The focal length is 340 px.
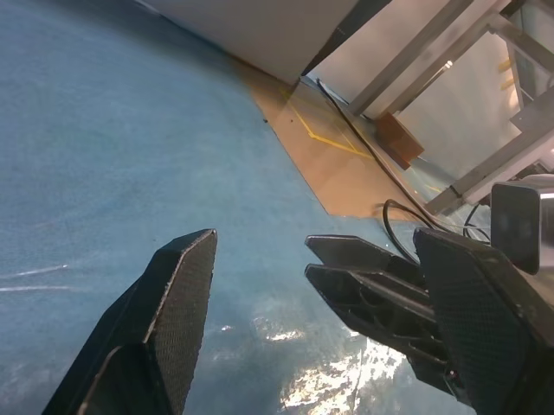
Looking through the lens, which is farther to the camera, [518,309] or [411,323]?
[411,323]

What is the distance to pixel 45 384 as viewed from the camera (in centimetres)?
11.9

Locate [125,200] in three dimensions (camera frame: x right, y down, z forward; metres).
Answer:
(-0.091, -0.006, 0.204)

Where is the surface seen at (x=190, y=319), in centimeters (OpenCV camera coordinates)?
(-2.0, 2.6, 8.0)

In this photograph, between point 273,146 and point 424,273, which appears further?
point 273,146

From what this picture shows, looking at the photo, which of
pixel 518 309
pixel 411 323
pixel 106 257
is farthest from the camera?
pixel 106 257

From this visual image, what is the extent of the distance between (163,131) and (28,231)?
163 millimetres

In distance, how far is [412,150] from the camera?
910 millimetres

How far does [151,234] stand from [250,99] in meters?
0.354

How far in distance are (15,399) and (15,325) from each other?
26 millimetres

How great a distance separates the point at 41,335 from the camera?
128 millimetres

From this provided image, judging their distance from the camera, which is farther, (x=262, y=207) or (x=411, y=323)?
(x=262, y=207)

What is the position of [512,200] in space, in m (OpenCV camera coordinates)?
(0.107, -0.004, 0.153)

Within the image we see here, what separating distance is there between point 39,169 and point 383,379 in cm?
27.0

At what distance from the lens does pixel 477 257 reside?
76mm

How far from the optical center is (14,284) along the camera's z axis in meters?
0.134

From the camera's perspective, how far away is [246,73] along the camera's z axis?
22.99 inches

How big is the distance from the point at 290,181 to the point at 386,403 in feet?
0.789

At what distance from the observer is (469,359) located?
77 millimetres

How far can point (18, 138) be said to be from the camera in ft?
0.611

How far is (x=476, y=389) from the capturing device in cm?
7.4

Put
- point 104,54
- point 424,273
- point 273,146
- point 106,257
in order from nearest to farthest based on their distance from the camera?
point 424,273, point 106,257, point 104,54, point 273,146

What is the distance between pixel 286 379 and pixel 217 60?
0.486 m
